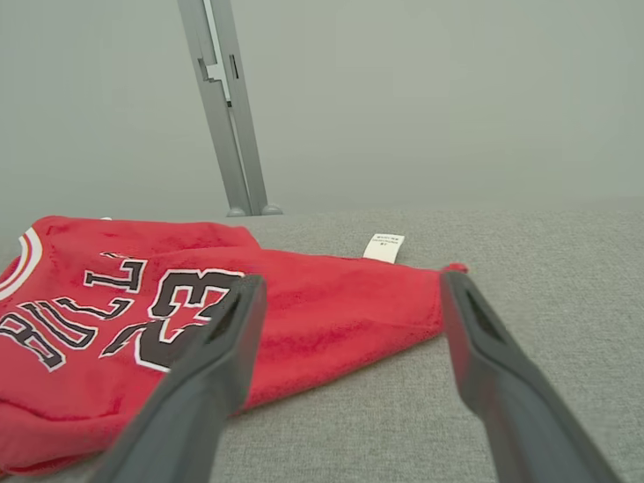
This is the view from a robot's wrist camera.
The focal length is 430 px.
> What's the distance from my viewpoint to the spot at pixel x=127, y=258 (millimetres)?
Around 349 millimetres.
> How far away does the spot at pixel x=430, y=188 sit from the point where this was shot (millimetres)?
772 millimetres, roughly.
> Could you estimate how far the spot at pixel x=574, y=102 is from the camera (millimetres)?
685 millimetres, roughly.
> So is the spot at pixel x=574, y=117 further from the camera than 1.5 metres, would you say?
no
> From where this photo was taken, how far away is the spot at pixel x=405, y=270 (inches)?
11.2 inches from the camera.
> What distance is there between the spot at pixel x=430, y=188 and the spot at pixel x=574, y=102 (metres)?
About 0.266 metres apart.
